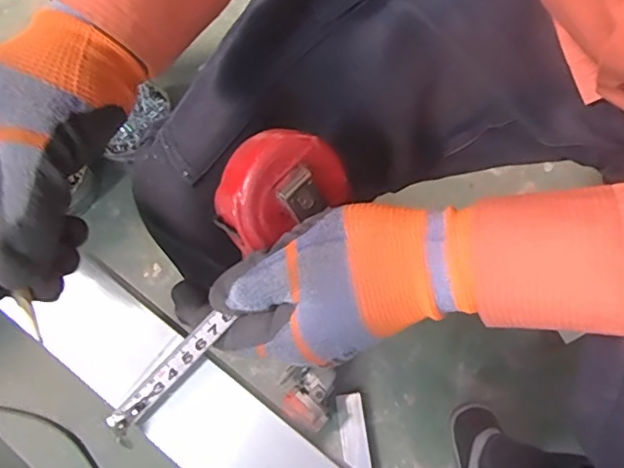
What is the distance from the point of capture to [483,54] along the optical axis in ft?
1.153

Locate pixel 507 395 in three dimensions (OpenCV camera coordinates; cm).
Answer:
(31.1, 25.6, 89.9)

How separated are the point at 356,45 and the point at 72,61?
0.568ft

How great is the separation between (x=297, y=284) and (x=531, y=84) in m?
0.219

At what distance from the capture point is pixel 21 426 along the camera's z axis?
96.1 centimetres

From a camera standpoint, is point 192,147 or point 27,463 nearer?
point 192,147

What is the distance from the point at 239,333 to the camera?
0.936ft

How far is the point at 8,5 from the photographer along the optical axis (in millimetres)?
1191

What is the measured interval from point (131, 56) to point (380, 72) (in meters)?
0.159

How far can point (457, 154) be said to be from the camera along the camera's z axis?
1.391ft

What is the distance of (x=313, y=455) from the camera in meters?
0.299

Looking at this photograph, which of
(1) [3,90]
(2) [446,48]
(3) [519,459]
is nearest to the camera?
(1) [3,90]

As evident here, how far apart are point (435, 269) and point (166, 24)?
16.9 cm

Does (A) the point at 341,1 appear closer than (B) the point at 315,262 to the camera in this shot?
No

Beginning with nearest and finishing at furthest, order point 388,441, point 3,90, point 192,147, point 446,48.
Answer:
point 3,90
point 446,48
point 192,147
point 388,441

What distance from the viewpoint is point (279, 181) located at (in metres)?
0.270

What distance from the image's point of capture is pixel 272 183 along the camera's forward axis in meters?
0.269

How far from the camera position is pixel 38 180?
0.725 feet

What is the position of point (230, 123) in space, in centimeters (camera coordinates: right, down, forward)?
(-5.5, -7.4, 37.9)

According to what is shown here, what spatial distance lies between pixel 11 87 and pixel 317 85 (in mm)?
186

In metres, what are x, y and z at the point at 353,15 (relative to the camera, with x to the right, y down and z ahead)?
(0.025, -0.134, 0.348)

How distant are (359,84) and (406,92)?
32mm
